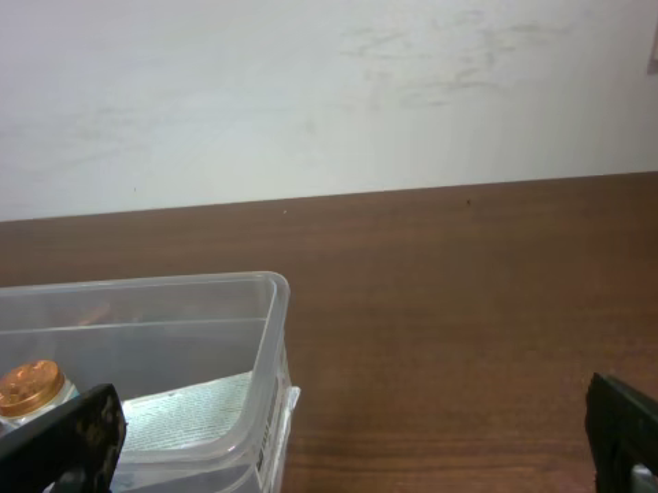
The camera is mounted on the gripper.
The range from the camera to the gold-lidded jar is 276 mm.
The gold-lidded jar is positioned to the gripper's left.
